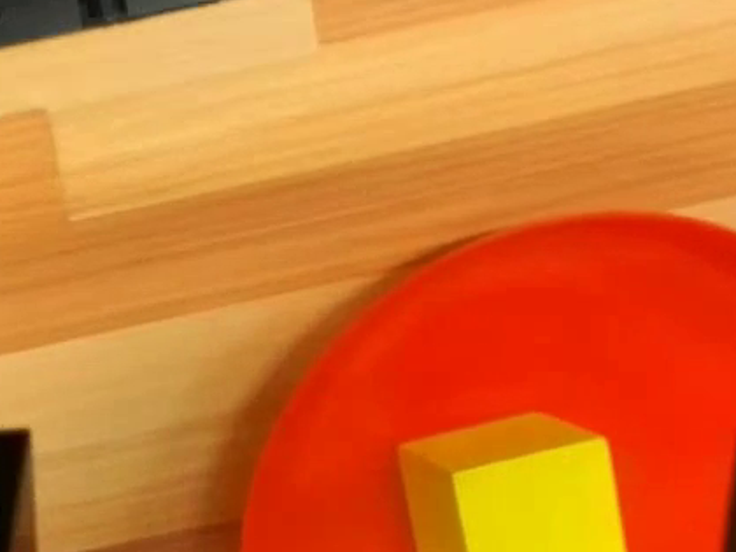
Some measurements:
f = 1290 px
- How far is the plate seen at column 626, row 314 from where the picture was taken?
- 373 millimetres
- Let me know the depth of point column 120, row 102.
- 334 millimetres
- How far is the block seen at column 519, row 510 from me, looking through this camera?
- 350 millimetres
- From this vantage point, how far off is point column 100, row 233?
- 341 millimetres
